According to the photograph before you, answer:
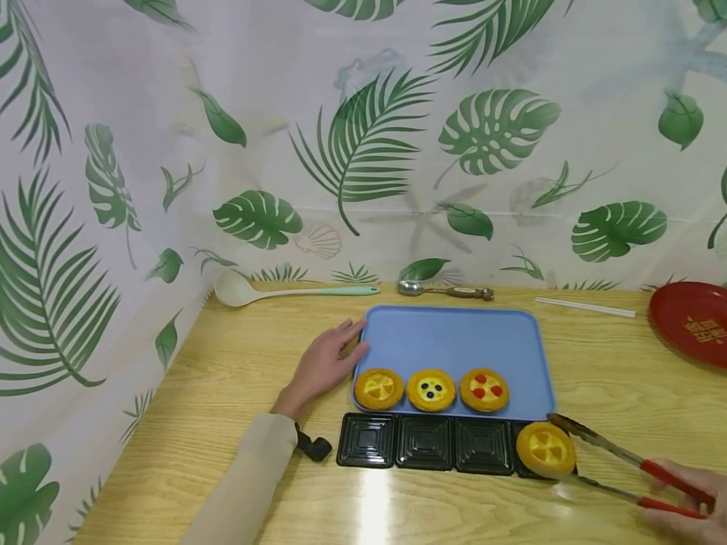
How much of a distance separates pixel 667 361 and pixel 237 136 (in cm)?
75.3

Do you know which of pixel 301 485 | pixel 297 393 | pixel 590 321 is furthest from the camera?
pixel 590 321

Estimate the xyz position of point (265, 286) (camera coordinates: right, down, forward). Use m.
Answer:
(-0.198, 0.033, 0.819)

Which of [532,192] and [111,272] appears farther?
[532,192]

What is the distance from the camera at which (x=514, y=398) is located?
57.3 cm

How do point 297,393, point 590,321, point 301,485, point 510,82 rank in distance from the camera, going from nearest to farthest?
point 510,82 < point 301,485 < point 297,393 < point 590,321

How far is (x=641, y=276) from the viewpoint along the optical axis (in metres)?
0.679

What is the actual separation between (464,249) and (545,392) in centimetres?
28.5

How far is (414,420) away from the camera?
22.24 inches

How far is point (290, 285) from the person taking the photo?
2.681 feet

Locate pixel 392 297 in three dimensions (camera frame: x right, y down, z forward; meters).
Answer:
(0.058, 0.055, 0.770)

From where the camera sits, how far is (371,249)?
0.716 meters

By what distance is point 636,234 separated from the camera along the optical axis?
0.603 meters

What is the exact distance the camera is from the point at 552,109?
0.465m

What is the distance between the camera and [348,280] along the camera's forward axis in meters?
0.783

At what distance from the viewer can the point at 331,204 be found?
25.03 inches

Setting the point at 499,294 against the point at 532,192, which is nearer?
the point at 532,192

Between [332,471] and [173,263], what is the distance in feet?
1.336

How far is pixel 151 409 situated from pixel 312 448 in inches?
11.20

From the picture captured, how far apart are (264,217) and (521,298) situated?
494 mm

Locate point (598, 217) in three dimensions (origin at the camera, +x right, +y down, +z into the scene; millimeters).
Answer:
(371, -96, 588)

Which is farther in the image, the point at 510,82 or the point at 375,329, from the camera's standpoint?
the point at 375,329

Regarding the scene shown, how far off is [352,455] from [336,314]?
10.69 inches
